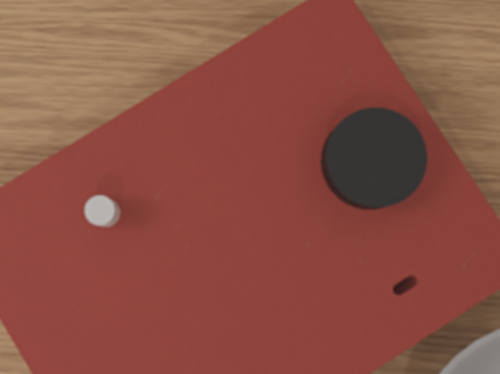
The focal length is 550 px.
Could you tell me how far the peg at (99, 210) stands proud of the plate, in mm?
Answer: Approx. 14 mm.
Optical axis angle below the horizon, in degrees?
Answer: Approx. 82°.
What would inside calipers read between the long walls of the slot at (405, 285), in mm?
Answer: Approx. 6 mm.
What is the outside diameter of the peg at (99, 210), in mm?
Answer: Approx. 13 mm.
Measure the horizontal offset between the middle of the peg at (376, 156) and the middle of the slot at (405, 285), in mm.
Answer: Approx. 58 mm.
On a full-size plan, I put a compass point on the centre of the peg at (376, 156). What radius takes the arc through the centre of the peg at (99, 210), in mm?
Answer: Approx. 123 mm.
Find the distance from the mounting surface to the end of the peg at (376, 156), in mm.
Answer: Approx. 13 mm.
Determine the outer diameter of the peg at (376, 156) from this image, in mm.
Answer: Approx. 44 mm.
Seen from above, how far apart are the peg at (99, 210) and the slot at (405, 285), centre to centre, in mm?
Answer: Approx. 140 mm.
